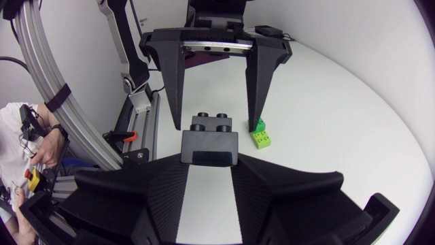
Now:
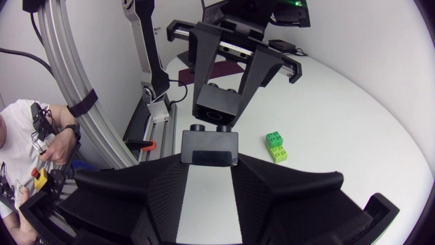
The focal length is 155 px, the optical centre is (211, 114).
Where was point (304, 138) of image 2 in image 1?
[289, 123]
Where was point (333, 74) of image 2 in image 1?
[321, 59]
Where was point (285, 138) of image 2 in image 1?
[268, 124]
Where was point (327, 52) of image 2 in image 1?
[316, 36]
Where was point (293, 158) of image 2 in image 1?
[278, 145]
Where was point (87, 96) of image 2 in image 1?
[60, 91]
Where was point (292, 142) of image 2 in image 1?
[277, 127]
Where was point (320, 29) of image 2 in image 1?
[310, 14]
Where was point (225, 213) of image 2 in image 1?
[206, 202]
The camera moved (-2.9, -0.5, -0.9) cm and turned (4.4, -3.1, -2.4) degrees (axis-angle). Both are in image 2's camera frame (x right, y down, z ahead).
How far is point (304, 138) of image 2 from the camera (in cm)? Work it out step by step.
Match in image 1: (289, 123)
Lens distortion: too large to triangulate
Depth ≈ 35.9 cm
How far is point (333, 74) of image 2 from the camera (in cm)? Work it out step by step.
Match in image 1: (321, 59)
Lens distortion: too large to triangulate
Depth ≈ 62.2 cm
